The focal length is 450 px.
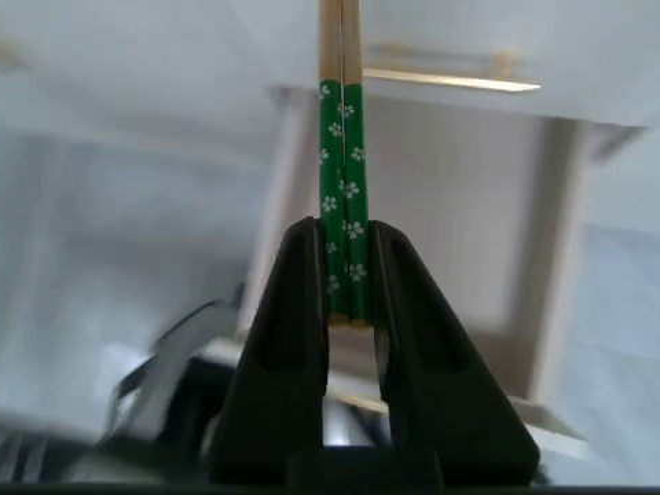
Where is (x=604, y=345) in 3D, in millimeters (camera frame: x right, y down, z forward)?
(540, 194, 903)

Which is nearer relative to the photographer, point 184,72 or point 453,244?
point 184,72

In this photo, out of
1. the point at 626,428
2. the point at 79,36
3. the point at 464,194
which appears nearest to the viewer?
the point at 79,36

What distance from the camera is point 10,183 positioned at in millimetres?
1093

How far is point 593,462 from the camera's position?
894 mm

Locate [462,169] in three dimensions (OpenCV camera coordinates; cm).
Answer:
(18.4, -10.8, 63.2)

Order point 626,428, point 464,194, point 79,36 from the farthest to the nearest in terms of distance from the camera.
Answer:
1. point 626,428
2. point 464,194
3. point 79,36

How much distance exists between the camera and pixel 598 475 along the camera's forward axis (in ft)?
2.92

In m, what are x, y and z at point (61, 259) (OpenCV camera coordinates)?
(-0.735, 0.032, 1.194)

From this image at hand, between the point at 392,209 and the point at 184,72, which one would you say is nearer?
the point at 184,72

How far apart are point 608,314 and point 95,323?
3.943 feet

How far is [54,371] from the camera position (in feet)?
3.91

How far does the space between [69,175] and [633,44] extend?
1.29m

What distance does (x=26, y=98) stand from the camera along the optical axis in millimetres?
661

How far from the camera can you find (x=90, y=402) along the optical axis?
116.4cm

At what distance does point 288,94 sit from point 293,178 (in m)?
0.16

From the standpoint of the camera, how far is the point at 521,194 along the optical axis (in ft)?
2.02

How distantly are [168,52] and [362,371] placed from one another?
373 mm

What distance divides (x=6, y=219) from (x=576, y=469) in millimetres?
1423

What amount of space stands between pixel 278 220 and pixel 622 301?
2.355ft

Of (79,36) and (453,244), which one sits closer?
(79,36)

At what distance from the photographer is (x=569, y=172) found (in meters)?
0.50

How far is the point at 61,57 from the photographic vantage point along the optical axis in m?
0.46
